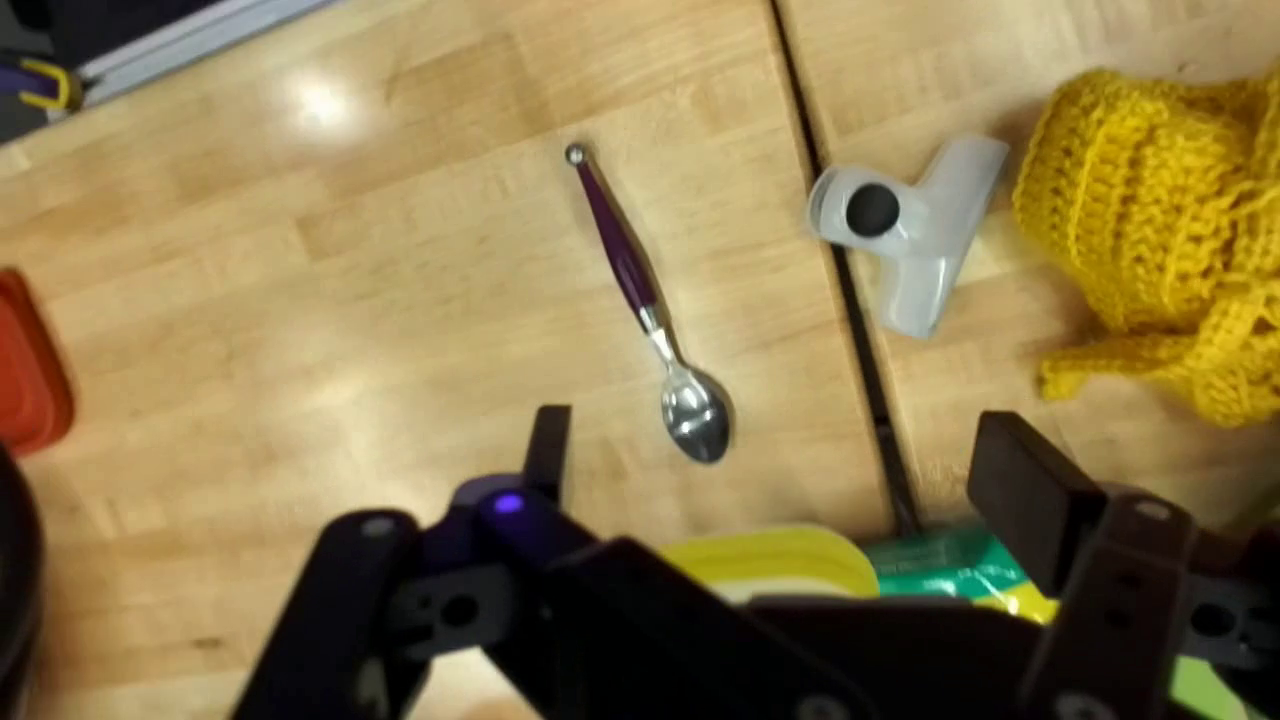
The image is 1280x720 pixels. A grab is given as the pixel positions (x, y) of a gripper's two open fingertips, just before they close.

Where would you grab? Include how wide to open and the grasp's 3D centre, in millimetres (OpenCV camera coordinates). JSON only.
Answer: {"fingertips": [[806, 171], [979, 284]], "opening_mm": 90, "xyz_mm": [110, -59, 323]}

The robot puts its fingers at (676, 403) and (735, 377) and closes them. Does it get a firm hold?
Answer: No

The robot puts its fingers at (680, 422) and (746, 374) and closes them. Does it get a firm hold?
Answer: No

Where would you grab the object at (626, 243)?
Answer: [[608, 312], [676, 266]]

